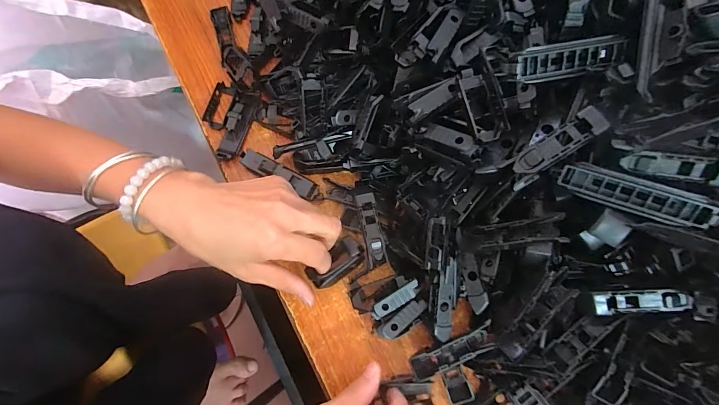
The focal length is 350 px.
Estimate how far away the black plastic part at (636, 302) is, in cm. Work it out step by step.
Opposite edges: (593, 304), (693, 300)
Actual size ≈ 6.3 cm
Size in the image = √((693 - 593)² + (304 - 300)²) = 100 px
Depth = focal length · actual size / size in the image = 350 · 6.3 / 100 = 22.1 cm
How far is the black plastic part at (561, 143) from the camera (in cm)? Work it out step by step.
Opposite edges: (515, 172), (602, 113)
Actual size ≈ 6.2 cm
Size in the image = √((602 - 515)² + (172 - 113)²) = 105 px
Depth = focal length · actual size / size in the image = 350 · 6.2 / 105 = 20.7 cm
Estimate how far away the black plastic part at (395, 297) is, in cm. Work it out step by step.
Opposite edges: (372, 316), (418, 285)
Actual size ≈ 4.3 cm
Size in the image = √((418 - 372)² + (316 - 285)²) = 55 px
Depth = focal length · actual size / size in the image = 350 · 4.3 / 55 = 27.4 cm
